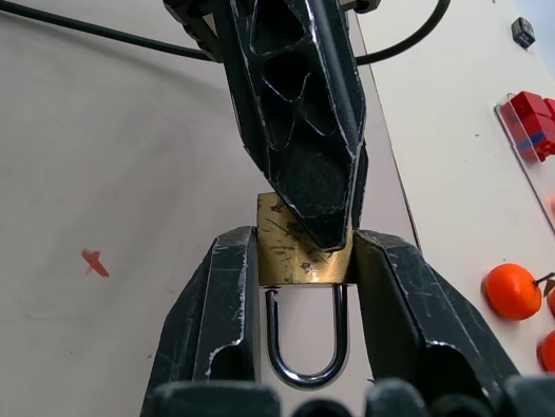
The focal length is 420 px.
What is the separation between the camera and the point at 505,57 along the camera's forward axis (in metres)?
0.574

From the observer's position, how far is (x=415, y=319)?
0.216 ft

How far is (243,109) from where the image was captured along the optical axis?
0.094 meters

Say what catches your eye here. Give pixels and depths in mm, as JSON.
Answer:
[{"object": "brass padlock", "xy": [303, 254], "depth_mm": 95}]

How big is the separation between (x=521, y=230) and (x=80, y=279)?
0.371 m

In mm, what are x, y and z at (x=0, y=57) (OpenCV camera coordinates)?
(-141, -77, 211)

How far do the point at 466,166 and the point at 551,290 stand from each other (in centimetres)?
12.8

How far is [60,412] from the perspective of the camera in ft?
0.511

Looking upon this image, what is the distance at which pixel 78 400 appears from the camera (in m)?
0.161

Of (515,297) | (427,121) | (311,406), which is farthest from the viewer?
(427,121)

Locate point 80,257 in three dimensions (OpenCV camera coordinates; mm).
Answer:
(-89, 22, 186)

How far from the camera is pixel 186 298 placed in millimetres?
73

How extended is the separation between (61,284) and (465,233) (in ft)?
0.961

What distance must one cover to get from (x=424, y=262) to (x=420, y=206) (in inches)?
10.29

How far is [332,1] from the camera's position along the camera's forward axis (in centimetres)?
9.1

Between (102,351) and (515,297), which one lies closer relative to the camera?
(102,351)

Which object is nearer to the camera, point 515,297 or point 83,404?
point 83,404

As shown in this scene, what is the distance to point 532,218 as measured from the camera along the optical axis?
40.3 centimetres
